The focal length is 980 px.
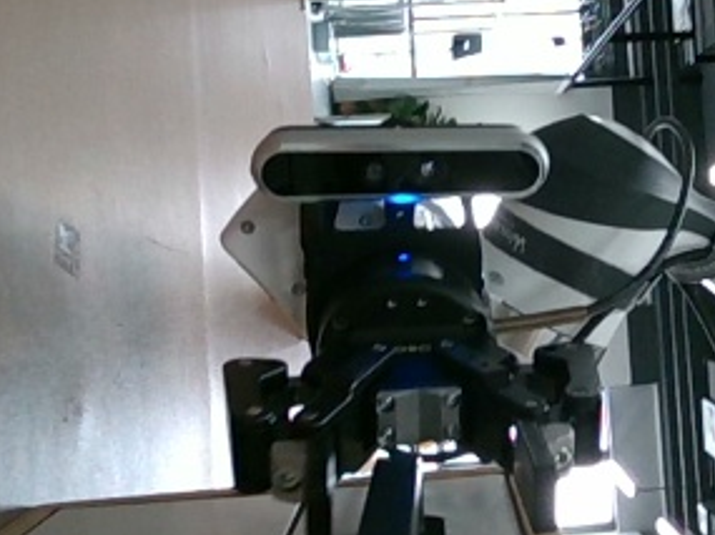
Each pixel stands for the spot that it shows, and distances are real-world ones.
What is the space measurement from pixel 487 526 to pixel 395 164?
130 millimetres

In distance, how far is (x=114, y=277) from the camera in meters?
0.544

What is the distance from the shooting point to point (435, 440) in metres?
0.349

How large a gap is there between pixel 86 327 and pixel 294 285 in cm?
13.7

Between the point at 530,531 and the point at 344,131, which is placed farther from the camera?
the point at 344,131

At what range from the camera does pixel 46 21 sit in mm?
467

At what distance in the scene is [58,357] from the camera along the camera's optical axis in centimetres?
46.1

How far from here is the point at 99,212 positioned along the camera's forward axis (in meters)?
0.527

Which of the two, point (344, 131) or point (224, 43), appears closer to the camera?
point (344, 131)

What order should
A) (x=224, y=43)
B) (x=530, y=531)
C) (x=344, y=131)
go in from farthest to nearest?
(x=224, y=43) → (x=344, y=131) → (x=530, y=531)

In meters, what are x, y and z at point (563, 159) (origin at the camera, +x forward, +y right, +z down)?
(0.498, 0.108, -0.056)

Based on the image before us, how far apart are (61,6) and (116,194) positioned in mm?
112

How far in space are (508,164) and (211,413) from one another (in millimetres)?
453

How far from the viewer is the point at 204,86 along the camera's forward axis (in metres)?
0.794

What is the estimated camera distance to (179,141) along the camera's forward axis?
27.54 inches

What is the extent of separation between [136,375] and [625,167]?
0.977 feet

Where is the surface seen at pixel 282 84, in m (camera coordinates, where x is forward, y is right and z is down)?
(1.258, -0.093, -0.234)

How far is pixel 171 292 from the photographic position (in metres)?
0.660

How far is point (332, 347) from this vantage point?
348 millimetres

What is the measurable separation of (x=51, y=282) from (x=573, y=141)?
10.30 inches

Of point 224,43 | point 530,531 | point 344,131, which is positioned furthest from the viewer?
point 224,43

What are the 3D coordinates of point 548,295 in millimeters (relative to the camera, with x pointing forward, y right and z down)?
(521, 104, 15)
